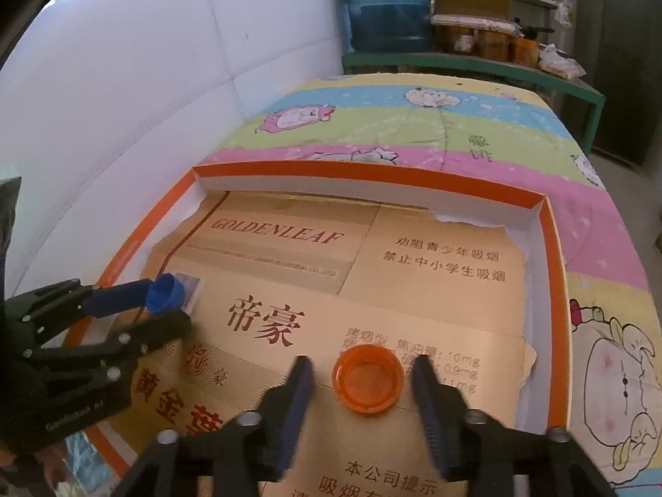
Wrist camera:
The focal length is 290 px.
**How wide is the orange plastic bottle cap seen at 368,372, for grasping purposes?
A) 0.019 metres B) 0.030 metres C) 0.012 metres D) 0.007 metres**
B

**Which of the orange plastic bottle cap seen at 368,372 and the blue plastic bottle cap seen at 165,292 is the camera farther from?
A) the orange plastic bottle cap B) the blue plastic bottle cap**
B

